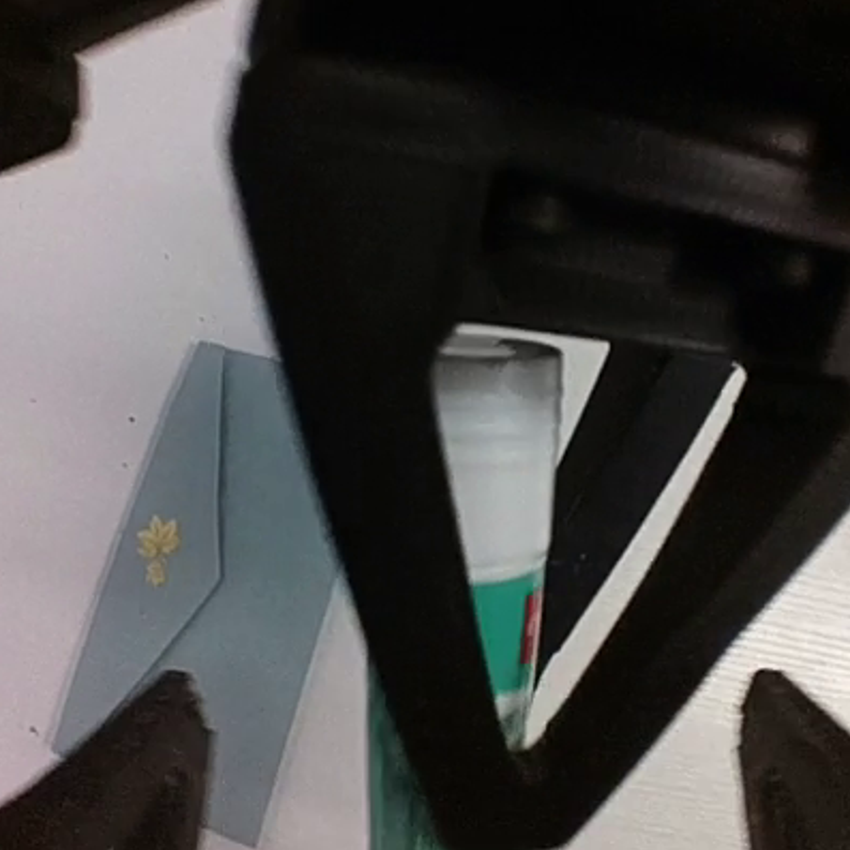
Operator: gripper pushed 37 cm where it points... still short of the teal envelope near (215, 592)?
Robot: no
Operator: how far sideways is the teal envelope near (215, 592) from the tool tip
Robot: 11.8 cm to the left
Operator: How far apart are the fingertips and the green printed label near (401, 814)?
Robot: about 2.0 cm
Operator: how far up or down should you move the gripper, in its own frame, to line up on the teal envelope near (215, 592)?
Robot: 14.1 cm down
